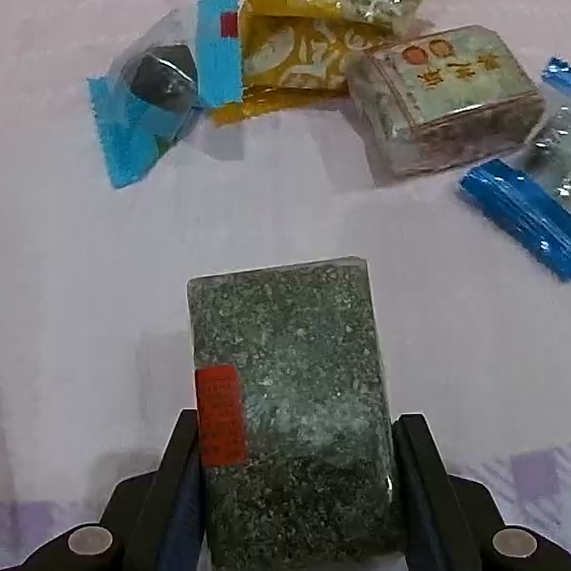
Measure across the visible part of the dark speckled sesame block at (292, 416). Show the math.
Physical size ≈ 5.2 cm
Edges: (280, 268), (306, 566)
Size in the image = sqrt((306 - 280)^2 + (566 - 268)^2) = 299 px
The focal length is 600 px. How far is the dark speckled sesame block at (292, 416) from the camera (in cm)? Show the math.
Distance = focal length * physical size / size in the image = 600 * 5.2 / 299 = 10.4 cm
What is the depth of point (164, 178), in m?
0.16
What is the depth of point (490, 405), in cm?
13.8
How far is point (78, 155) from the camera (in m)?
0.17
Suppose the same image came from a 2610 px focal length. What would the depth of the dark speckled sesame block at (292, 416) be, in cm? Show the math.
Distance = focal length * physical size / size in the image = 2610 * 5.2 / 299 = 45.4 cm
